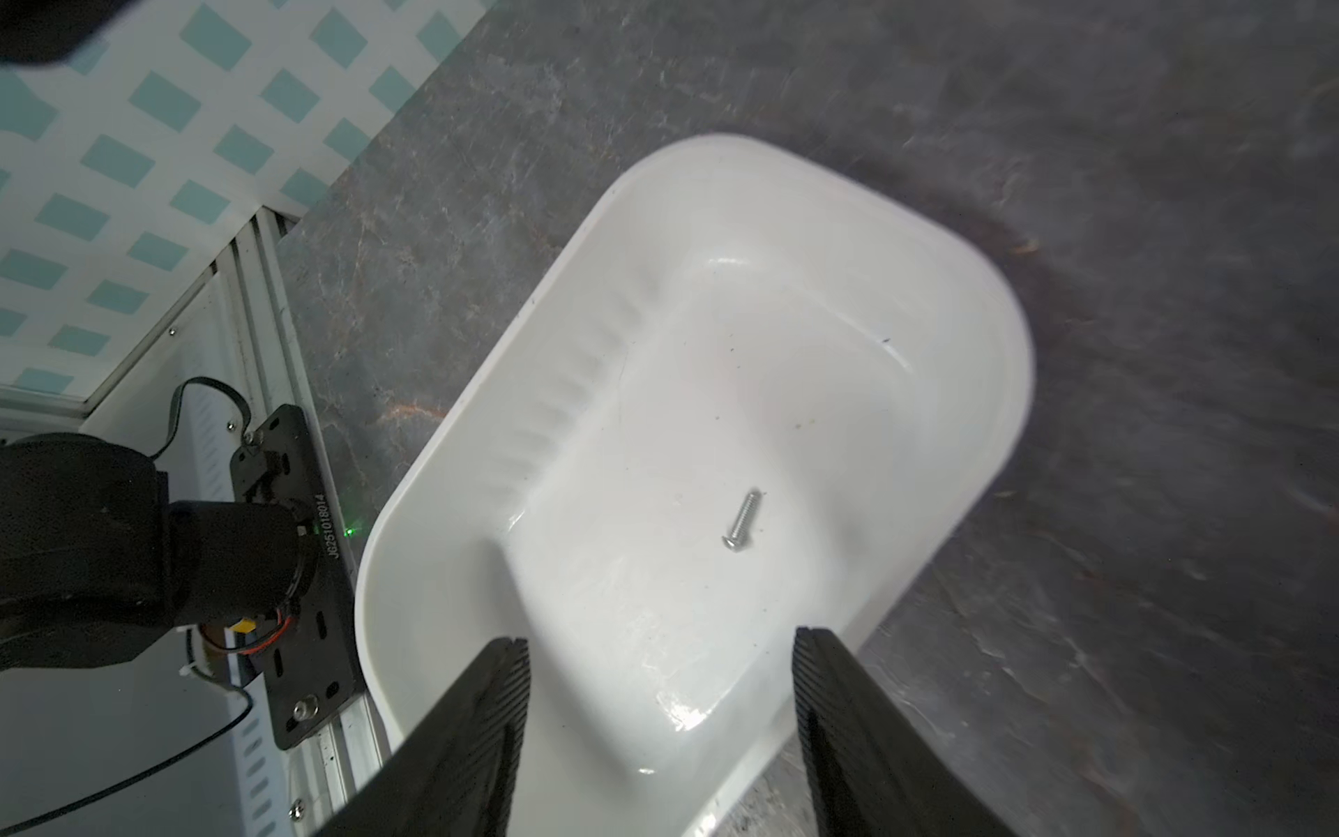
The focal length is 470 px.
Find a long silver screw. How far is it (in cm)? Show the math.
Position in the image: (736, 538)
Opposite edges: (729, 549), (761, 493)
Size in pixels = sqrt((761 - 729)^2 + (549 - 493)^2) = 64 px
Physical size ≈ 2.6 cm
Distance = focal length * physical size / size in pixels = 470 * 2.6 / 64 = 19.1 cm
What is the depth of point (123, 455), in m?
0.213
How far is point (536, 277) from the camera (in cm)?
28.6
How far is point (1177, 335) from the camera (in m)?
0.164
